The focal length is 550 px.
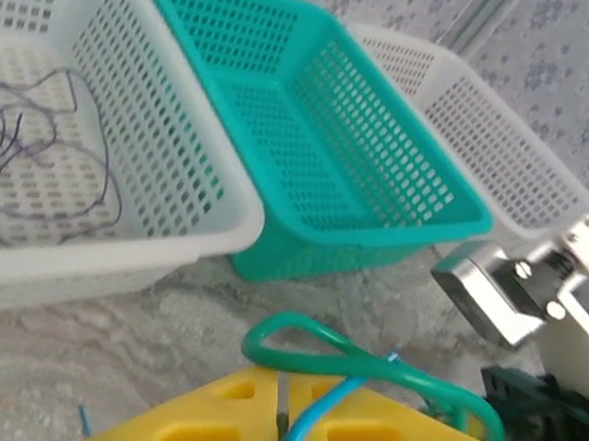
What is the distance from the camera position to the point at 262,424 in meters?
0.07

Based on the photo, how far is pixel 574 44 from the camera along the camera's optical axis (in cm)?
75.8

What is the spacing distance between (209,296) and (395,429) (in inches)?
14.20

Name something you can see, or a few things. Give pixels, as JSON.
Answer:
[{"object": "green cable", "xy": [251, 345]}]

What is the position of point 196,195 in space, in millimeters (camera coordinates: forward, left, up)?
(378, 67, 18)

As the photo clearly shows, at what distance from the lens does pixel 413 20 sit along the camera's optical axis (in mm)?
795

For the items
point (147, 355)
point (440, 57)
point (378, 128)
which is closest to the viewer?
point (147, 355)

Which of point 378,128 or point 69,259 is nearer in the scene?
point 69,259

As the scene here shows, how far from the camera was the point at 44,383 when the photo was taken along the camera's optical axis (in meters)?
0.32

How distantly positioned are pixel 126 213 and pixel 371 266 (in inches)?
9.85

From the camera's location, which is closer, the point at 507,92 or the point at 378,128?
the point at 378,128

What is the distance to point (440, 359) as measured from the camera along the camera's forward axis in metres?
0.52

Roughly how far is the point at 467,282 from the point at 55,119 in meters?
0.36

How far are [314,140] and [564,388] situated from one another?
0.46m

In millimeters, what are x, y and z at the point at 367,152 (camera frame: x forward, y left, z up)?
(611, -80, 75)

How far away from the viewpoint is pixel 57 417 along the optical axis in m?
0.31

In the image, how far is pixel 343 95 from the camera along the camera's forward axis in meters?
0.64

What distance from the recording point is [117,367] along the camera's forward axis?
347mm
